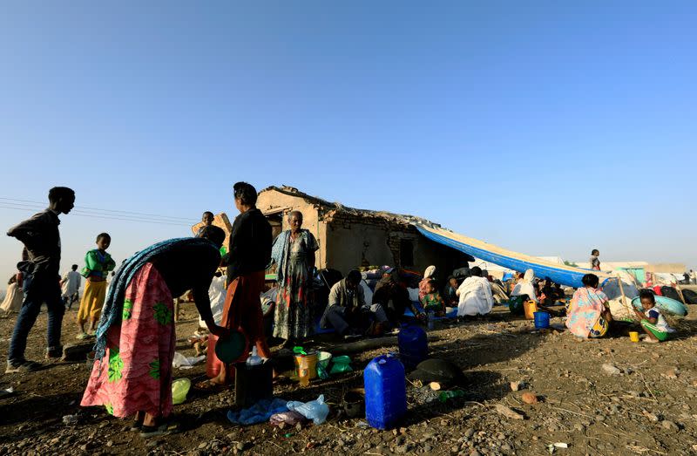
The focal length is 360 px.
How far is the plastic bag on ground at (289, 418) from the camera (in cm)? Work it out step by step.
Endpoints: (269, 421), (305, 418)
Physical size ≈ 27.4 cm
Size in pixels = √((305 - 269)² + (421 - 418)²) = 36 px
Depth = focal length × physical size / size in pixels = 360 × 27.4 / 36 = 274.0 cm
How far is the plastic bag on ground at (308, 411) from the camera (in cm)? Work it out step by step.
Endpoints: (286, 407), (329, 407)
Physical size ≈ 32.6 cm
Size in pixels = 329 - 286 = 43 px
Depth = focal length × physical size / size in pixels = 360 × 32.6 / 43 = 272.9 cm
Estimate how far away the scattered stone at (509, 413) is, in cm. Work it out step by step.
Endpoints: (494, 406), (524, 419)
Physical size ≈ 25.9 cm
Size in pixels = √((524 - 494)² + (419 - 406)²) = 33 px
Depth = focal length × physical size / size in pixels = 360 × 25.9 / 33 = 282.5 cm
